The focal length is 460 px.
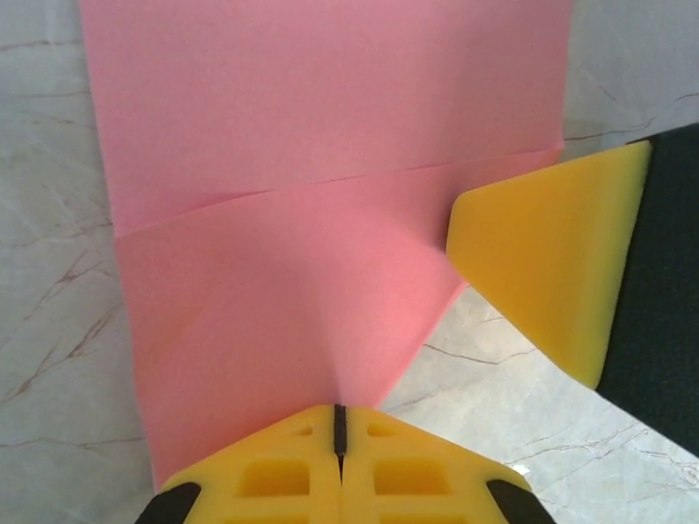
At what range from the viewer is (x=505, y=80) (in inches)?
3.76

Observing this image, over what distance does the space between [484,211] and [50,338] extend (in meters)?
0.075

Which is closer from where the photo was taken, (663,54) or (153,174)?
(153,174)

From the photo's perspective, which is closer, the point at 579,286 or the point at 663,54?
the point at 579,286

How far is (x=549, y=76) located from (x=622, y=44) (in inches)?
0.97

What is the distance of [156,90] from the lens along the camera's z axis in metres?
0.067

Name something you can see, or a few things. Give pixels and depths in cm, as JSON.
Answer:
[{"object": "desk", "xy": [32, 352], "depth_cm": 6.7}]

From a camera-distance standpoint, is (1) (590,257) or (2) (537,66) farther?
(2) (537,66)

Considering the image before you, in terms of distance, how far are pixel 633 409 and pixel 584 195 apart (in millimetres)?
30

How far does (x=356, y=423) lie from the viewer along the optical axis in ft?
0.266

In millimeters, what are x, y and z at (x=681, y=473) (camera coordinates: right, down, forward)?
(124, 79, 172)

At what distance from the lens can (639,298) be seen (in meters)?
0.060

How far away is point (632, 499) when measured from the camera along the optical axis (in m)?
0.160

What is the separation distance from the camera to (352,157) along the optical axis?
0.084 metres

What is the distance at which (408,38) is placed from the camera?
8.3cm

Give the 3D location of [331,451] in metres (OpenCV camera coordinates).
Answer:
(-0.003, 0.030, 0.071)

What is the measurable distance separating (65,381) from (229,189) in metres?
0.040

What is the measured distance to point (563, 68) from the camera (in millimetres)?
102
